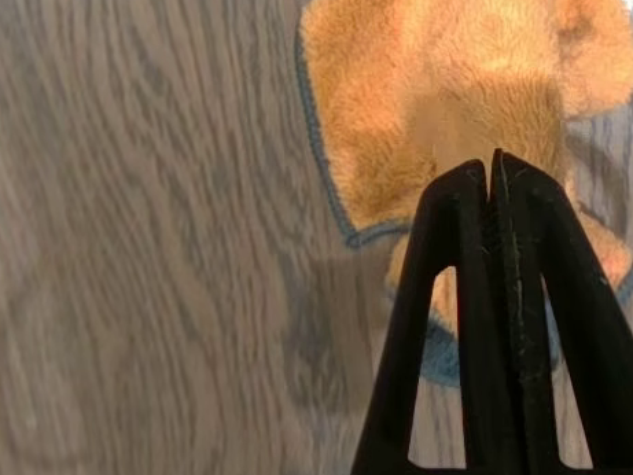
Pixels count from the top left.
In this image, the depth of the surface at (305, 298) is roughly 12.7 in.
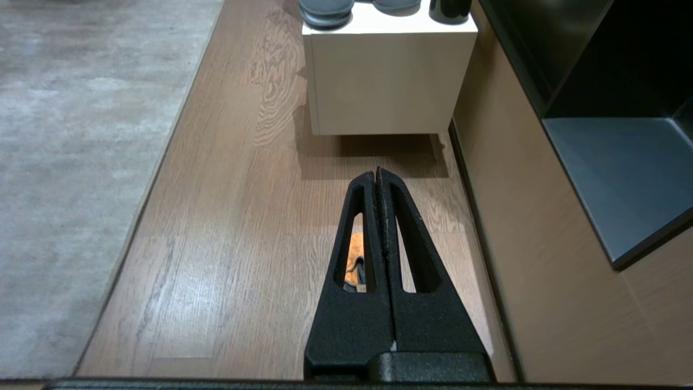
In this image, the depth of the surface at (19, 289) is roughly 31.7 in.
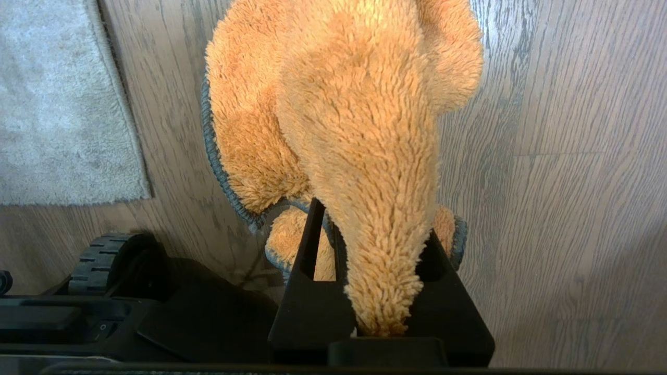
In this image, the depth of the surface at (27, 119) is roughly 17.7 in.
